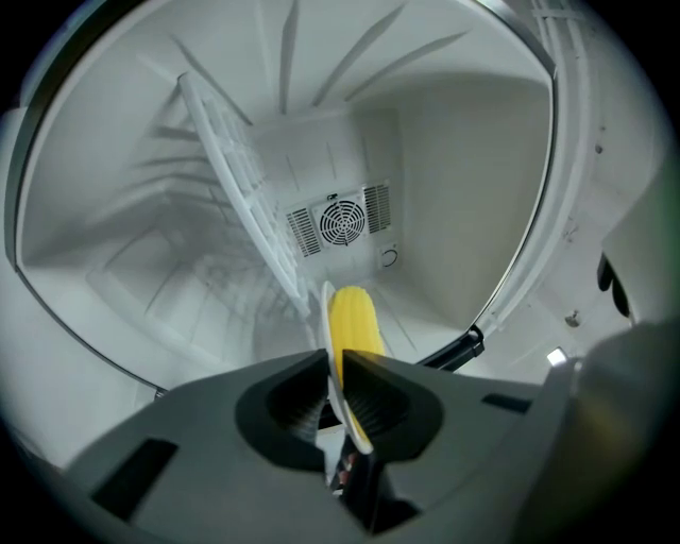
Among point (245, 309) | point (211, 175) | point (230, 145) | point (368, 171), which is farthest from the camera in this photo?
point (245, 309)

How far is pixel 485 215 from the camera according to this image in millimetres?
144

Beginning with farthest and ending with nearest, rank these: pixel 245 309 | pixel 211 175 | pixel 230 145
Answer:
1. pixel 245 309
2. pixel 211 175
3. pixel 230 145

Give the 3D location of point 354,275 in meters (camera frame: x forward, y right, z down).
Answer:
(0.353, 0.034, 0.008)

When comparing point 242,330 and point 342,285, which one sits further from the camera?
point 342,285

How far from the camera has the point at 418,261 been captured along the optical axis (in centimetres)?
31.1

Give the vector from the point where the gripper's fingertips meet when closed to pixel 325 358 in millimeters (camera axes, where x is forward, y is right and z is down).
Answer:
(-11, -17, 4)

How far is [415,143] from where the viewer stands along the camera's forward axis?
0.18m

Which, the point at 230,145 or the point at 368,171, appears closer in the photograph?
the point at 230,145

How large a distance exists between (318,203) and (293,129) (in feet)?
0.36

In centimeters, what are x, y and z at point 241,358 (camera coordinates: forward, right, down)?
(23.3, -16.8, 15.0)

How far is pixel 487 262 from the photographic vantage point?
164 mm

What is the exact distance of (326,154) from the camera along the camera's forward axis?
193 millimetres

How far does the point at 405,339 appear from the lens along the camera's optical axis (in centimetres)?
26.6

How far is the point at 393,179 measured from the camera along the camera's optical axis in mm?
242

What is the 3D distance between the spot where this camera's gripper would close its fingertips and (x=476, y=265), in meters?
0.20

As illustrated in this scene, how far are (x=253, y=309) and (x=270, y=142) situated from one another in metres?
0.31

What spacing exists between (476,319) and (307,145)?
36.7 centimetres

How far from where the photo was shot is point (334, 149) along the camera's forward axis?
191mm

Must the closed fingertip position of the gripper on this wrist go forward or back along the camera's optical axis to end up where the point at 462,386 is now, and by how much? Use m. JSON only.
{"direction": "back", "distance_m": 0.066}

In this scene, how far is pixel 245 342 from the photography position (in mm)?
265

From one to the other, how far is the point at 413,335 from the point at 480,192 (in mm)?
246

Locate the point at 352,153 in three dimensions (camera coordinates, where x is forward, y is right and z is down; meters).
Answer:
(0.201, 0.019, -0.172)

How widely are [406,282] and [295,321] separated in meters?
0.27

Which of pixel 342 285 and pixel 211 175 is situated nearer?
pixel 211 175

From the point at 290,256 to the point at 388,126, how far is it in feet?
0.79

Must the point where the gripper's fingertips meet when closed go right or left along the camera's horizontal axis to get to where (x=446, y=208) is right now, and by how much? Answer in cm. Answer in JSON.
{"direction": "right", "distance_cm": 14.6}
